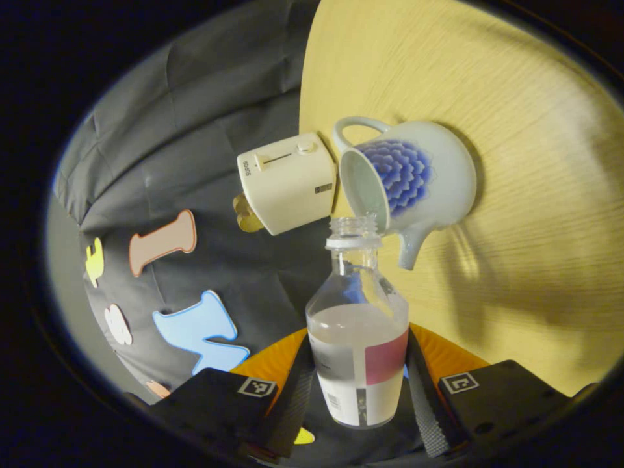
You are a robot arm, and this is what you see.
how far the cream toaster at (287,181) from the open blue-flowered teapot at (407,179) Around 0.245 meters, point to point.
What's farther from the viewpoint: the open blue-flowered teapot at (407,179) or the cream toaster at (287,181)? My answer is the cream toaster.
The point at (344,200) to the point at (439,340), how far? My estimate is 0.336 meters.
Is the gap between the camera and the point at (433,181) smaller than 0.049 meters? no
The point at (344,200) farther than the point at (439,340) by? About 0.302 meters.
i need the depth for the point at (223,129) 0.441 meters from the camera.
Estimate the camera's range to the point at (394,228). Roughly 0.115 meters.
